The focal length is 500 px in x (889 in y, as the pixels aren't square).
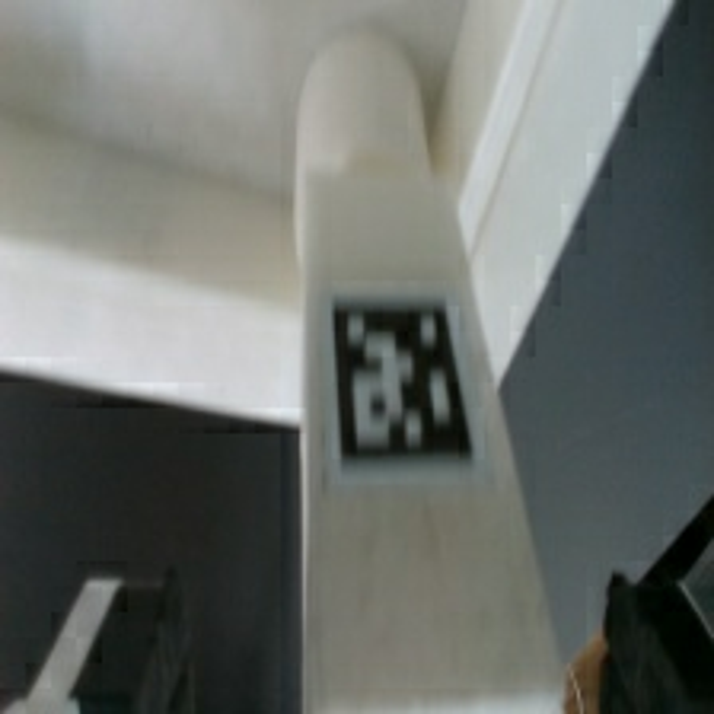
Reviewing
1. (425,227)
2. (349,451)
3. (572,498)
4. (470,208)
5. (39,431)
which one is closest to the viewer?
(349,451)

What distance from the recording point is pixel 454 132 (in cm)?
12.2

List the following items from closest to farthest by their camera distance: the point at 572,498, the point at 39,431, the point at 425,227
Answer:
the point at 425,227, the point at 39,431, the point at 572,498

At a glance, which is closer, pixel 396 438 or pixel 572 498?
pixel 396 438

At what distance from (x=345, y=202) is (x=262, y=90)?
4.5 cm

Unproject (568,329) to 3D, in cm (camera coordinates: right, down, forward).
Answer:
(7.5, -0.4, 18.2)

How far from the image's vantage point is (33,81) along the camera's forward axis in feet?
0.409

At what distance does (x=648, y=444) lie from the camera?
8.58 inches

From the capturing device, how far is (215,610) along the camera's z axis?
0.262 metres

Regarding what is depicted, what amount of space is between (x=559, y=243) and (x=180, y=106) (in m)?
0.097

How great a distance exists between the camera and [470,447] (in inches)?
2.97

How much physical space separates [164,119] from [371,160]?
61 millimetres

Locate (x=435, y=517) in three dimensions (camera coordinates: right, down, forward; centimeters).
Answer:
(1.0, 1.3, 7.0)

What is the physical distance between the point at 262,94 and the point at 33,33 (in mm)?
54

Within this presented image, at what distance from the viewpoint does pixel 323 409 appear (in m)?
0.076

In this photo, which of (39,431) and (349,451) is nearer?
(349,451)

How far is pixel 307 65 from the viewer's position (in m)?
0.127

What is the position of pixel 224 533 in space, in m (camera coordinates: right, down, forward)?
(-0.062, 0.047, 0.229)

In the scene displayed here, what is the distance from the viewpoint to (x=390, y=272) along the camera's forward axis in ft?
0.294

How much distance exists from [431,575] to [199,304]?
81 millimetres

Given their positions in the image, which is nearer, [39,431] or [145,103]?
[145,103]

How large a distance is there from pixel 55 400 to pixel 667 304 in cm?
22.1

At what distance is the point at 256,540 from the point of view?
0.765 ft
